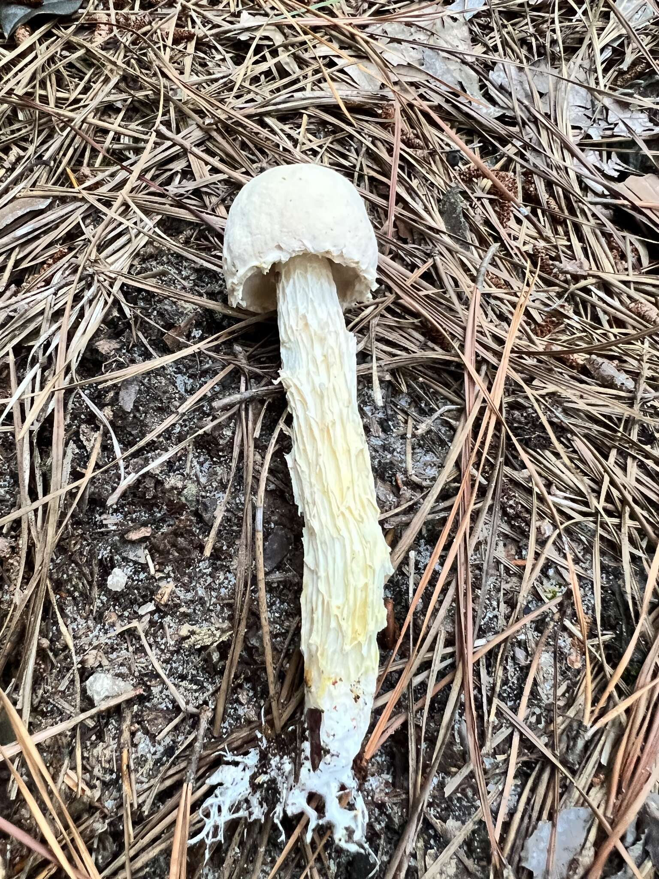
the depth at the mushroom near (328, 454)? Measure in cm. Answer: About 14.0 centimeters.
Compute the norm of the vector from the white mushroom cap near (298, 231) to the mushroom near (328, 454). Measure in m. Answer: 0.054 meters or so.
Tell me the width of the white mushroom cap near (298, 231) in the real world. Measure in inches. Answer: That'd be about 1.5 inches.
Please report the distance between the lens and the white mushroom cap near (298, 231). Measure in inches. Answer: About 5.4 inches from the camera.
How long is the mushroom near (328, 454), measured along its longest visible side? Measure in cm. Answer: I'd guess 16.5 centimeters.
